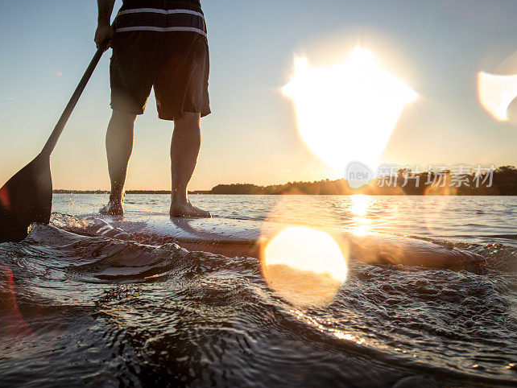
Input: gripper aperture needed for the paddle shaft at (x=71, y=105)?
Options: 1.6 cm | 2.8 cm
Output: 2.8 cm
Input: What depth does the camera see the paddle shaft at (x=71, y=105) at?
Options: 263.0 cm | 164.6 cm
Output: 164.6 cm
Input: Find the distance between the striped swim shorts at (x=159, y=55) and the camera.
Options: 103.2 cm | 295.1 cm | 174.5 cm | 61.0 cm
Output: 174.5 cm
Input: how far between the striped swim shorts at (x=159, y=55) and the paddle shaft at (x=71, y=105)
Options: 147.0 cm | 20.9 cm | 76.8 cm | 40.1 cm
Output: 40.1 cm
